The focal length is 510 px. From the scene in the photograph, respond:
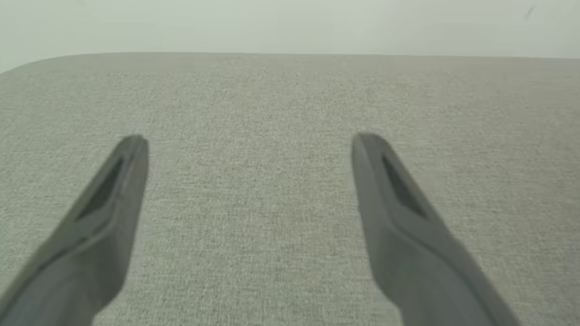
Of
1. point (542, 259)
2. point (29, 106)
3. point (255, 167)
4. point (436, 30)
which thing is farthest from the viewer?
point (436, 30)

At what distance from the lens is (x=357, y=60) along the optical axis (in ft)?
1.585

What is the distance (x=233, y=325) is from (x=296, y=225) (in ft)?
0.224

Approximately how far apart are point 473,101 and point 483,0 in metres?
0.310

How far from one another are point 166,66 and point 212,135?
14.9cm

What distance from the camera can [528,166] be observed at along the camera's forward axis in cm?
32.7

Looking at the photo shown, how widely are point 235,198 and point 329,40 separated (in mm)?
428

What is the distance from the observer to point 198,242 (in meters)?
0.272

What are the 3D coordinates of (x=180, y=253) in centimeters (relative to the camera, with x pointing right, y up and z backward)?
(-5.8, -4.7, -26.6)

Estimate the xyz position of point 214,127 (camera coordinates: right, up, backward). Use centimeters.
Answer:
(-5.5, 2.5, -36.3)

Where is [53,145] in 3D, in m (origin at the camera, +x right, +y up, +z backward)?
(-0.171, 0.012, -0.352)

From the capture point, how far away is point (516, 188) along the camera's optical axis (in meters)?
0.310

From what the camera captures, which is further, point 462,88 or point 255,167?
point 462,88

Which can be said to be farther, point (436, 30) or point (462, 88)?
point (436, 30)

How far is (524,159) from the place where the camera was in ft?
1.095

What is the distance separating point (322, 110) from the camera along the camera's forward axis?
1.264 feet

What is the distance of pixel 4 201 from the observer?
0.988ft

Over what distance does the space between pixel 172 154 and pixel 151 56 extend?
200mm

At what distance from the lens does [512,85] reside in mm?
428

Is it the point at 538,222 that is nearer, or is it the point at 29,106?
the point at 538,222

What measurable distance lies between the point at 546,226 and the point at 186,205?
19.7 cm

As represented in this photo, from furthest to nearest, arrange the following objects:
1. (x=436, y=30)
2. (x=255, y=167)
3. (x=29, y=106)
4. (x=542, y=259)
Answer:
1. (x=436, y=30)
2. (x=29, y=106)
3. (x=255, y=167)
4. (x=542, y=259)

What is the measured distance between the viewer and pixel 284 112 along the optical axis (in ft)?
1.257
